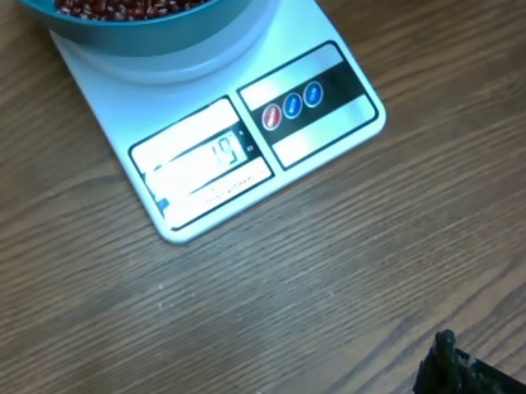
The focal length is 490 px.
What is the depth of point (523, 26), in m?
0.31
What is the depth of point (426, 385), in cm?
9.4
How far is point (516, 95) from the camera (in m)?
0.30
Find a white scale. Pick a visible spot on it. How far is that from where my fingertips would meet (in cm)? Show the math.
Where the fingertips would meet: pixel (189, 366), depth ~ 9.5 cm
White scale: pixel (227, 116), depth ~ 28.5 cm
Forward = object depth - fingertip depth = 28.5 - 9.5 = 19.0 cm
Right of the fingertips ~ 2.0 cm
Down from the fingertips ~ -8.0 cm
Distance = sqrt(forward**2 + right**2 + down**2) = sqrt(19.0**2 + 2.0**2 + (-8.0)**2) = 20.7 cm
